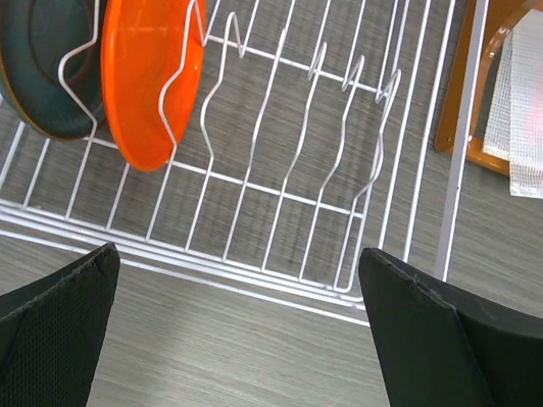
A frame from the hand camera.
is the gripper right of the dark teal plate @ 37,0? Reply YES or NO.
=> YES.
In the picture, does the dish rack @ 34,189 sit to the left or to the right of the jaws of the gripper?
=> Left.
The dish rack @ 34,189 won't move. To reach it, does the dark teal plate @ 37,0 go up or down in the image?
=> Down.
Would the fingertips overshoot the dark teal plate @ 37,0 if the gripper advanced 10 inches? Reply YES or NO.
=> YES.
